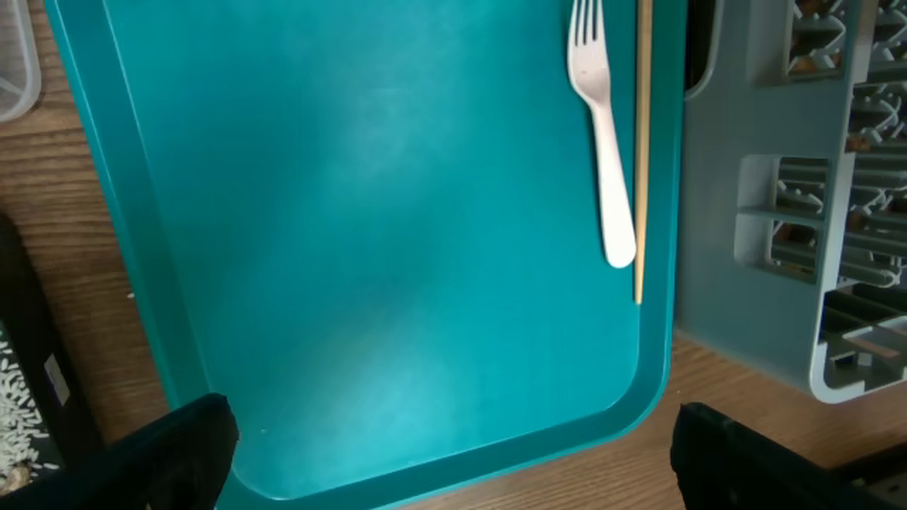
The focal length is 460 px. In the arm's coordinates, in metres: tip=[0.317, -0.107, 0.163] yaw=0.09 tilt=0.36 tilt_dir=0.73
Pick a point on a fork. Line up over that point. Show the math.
Fork: at (587, 57)
Spot straight below the gripper: (364, 245)
Error right in the picture ~ 0.125 m
Error up in the picture ~ 0.102 m
Picture right, in the arm's axes = (cos(yaw), sin(yaw)) = (cos(0.09), sin(0.09)) = (0.996, 0.090)
Picture up, in the arm's axes = (-sin(yaw), cos(yaw)) = (-0.090, 0.996)
Move = error right * picture right + error up * picture up = 0.125 * (0.996, 0.090) + 0.102 * (-0.090, 0.996) = (0.115, 0.113) m
New position = tip + move = (0.317, -0.107) + (0.115, 0.113) = (0.432, 0.006) m
Length of the move = sqrt(0.115**2 + 0.113**2) = 0.161 m
Lined up before moving (within 0.02 m)? 0.161 >= 0.02, so no
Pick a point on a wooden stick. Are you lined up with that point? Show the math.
Wooden stick: at (641, 142)
Spot straight below the gripper: (364, 245)
Error right in the picture ~ 0.168 m
Error up in the picture ~ 0.056 m
Picture right, in the arm's axes = (cos(yaw), sin(yaw)) = (cos(0.09), sin(0.09)) = (0.996, 0.090)
Picture up, in the arm's axes = (-sin(yaw), cos(yaw)) = (-0.090, 0.996)
Move = error right * picture right + error up * picture up = 0.168 * (0.996, 0.090) + 0.056 * (-0.090, 0.996) = (0.162, 0.071) m
New position = tip + move = (0.317, -0.107) + (0.162, 0.071) = (0.479, -0.036) m
Length of the move = sqrt(0.162**2 + 0.071**2) = 0.177 m
Lined up (within 0.02 m)? 0.177 >= 0.02, so no
